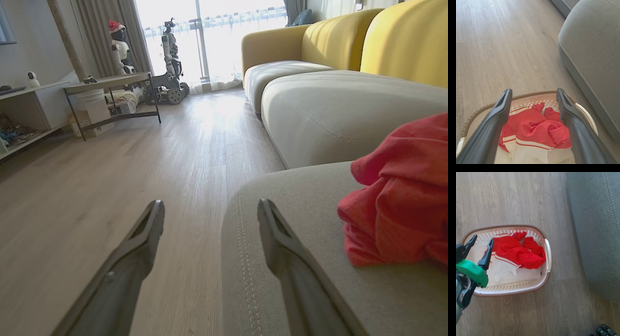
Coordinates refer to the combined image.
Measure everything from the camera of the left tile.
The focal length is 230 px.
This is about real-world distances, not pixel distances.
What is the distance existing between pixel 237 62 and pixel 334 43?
6.528 feet

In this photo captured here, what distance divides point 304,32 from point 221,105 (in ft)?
3.496

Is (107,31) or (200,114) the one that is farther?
(107,31)

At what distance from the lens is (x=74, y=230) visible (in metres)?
0.901

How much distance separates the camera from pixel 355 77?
1.063m

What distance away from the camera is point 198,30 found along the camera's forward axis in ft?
10.608

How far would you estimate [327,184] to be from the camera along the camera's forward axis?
35.7 cm

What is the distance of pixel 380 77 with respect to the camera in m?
0.982

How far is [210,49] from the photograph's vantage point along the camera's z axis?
3.346m

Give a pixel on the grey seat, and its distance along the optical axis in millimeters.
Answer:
[314,207], 315 millimeters

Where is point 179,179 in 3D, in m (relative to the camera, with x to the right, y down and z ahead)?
(-0.225, 0.057, 1.162)

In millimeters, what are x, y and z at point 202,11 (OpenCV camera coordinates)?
(-296, -2127, 3155)

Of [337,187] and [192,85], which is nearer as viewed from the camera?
[337,187]

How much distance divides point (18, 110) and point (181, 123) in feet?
4.234

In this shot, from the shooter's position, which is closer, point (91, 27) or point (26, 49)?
point (26, 49)

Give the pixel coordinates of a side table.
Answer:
[114, 83]

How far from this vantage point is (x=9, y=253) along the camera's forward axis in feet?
2.663

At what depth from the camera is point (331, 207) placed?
1.005ft

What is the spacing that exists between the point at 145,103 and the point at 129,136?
142.0 centimetres
